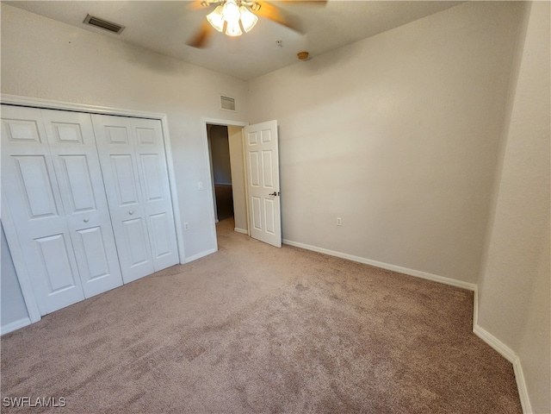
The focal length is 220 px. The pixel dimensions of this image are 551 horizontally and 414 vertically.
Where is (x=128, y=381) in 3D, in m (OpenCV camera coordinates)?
(-0.96, 1.14, 1.46)

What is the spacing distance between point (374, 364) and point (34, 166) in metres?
3.22

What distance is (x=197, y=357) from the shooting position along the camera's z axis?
162 centimetres

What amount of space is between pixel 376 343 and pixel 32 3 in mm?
3818

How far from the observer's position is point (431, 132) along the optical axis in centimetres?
226

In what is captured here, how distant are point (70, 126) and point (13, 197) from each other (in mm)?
793

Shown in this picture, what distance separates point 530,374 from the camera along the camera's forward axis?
1238 mm

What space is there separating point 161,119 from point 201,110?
583 millimetres

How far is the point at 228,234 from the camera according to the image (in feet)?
14.5

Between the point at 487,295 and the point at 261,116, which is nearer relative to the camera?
the point at 487,295

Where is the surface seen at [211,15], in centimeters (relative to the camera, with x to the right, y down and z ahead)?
(-48, -145, 167)

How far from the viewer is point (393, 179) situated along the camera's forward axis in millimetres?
2566

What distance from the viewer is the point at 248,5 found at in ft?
5.75

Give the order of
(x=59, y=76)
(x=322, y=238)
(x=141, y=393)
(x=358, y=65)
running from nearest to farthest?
(x=141, y=393) → (x=59, y=76) → (x=358, y=65) → (x=322, y=238)

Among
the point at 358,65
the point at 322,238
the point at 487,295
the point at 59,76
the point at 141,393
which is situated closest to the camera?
the point at 141,393

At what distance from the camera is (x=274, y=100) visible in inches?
135

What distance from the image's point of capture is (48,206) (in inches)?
82.3

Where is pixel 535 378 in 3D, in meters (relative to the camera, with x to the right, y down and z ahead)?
(1.38, 0.91, 1.18)

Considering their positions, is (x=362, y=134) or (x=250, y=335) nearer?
(x=250, y=335)

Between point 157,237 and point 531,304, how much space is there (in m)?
3.48

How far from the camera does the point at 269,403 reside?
1299 millimetres

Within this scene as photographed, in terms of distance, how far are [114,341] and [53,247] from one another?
114cm

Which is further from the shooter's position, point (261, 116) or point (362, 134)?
point (261, 116)
